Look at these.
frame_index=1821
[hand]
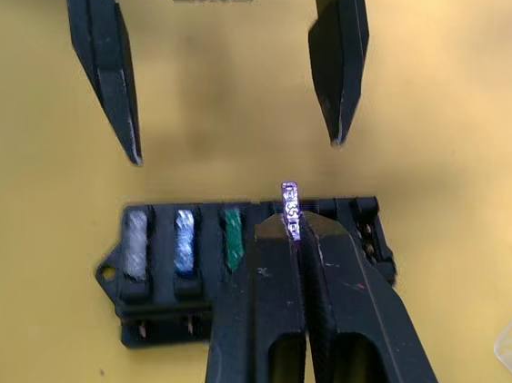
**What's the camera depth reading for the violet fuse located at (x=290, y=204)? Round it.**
~10 centimeters.

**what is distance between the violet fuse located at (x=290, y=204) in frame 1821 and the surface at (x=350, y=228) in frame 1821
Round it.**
~5 centimeters.

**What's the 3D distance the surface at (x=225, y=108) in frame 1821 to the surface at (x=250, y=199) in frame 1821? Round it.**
~5 centimeters.

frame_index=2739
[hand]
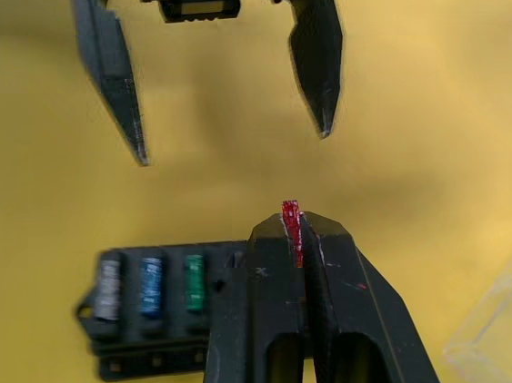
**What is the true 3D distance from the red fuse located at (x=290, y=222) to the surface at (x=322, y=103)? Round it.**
~6 centimeters.

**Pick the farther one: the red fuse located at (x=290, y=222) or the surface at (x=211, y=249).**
The surface at (x=211, y=249).

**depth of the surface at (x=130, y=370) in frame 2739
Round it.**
~13 centimeters.

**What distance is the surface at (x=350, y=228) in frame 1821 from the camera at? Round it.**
~14 centimeters.

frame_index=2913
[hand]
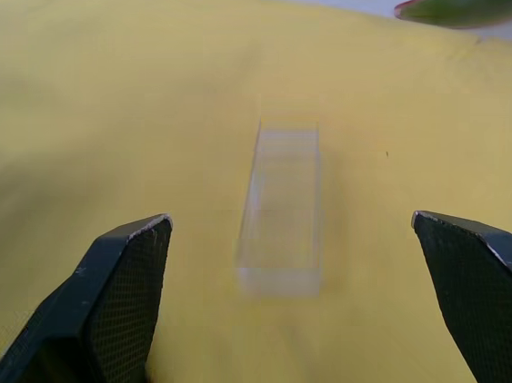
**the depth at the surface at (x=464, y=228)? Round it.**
~8 centimeters.

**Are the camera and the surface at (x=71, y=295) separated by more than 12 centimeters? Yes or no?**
No.

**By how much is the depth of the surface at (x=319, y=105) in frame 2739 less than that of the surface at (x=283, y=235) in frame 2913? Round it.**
5 centimeters.

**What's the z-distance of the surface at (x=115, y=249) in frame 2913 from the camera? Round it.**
~7 centimeters.

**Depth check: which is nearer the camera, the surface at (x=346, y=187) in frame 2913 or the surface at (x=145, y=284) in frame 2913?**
The surface at (x=145, y=284) in frame 2913.

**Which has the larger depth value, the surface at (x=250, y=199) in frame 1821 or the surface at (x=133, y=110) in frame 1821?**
The surface at (x=250, y=199) in frame 1821.

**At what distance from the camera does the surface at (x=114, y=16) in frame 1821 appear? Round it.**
~11 centimeters.

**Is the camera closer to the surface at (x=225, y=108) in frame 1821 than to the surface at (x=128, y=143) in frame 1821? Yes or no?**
No.

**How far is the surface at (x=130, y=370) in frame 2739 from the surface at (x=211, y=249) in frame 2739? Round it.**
~5 centimeters.

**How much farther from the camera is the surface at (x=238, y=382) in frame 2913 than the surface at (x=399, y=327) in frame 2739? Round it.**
8 centimeters.

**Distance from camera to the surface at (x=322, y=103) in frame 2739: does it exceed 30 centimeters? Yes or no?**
No.

